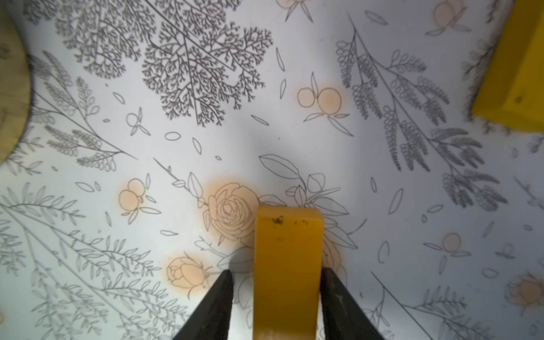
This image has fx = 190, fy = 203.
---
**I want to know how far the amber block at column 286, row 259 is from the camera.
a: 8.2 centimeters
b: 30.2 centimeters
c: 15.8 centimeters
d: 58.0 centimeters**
a

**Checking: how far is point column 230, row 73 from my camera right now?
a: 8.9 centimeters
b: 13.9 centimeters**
a

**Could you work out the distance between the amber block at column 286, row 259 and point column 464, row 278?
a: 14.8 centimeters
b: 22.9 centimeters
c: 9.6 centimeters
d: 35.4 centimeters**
c

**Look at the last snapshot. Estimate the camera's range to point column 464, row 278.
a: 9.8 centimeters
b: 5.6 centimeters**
a

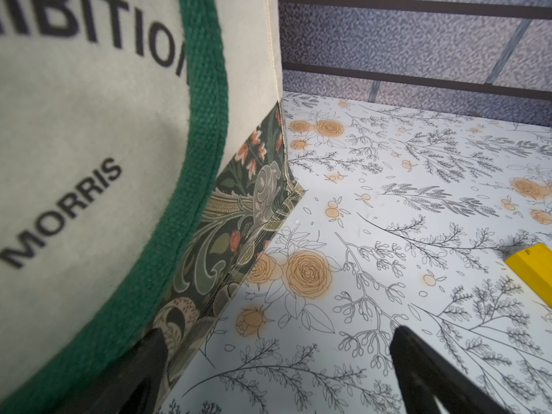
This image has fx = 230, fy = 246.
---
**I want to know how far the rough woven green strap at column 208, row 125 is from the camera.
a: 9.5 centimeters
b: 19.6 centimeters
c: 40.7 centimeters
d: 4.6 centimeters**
a

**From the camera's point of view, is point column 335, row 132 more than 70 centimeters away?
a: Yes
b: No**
b

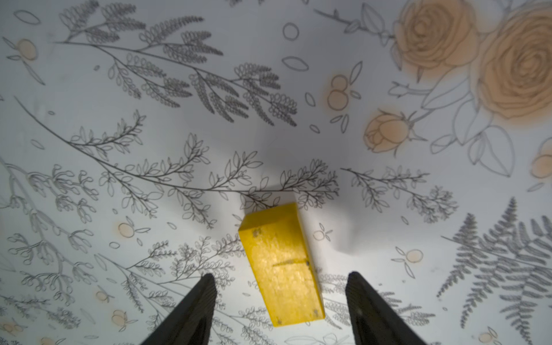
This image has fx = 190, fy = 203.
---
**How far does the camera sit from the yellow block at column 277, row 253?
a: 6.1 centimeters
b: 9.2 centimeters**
b

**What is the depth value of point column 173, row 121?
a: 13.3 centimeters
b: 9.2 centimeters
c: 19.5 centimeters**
b

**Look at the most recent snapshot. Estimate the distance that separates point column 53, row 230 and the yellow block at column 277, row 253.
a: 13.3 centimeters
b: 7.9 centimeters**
a

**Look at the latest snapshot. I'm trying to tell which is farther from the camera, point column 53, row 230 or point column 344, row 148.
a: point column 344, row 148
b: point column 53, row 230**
b

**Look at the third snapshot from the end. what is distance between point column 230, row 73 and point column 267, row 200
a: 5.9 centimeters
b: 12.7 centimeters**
a

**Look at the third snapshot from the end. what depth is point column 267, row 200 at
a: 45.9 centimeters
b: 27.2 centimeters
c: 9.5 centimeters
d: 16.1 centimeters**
c

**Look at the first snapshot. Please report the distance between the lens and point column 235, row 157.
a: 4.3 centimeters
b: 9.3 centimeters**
b

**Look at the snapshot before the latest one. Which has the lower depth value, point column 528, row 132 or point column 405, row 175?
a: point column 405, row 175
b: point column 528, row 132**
a

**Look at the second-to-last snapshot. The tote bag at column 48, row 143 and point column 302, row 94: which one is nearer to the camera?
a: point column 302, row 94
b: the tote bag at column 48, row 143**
b

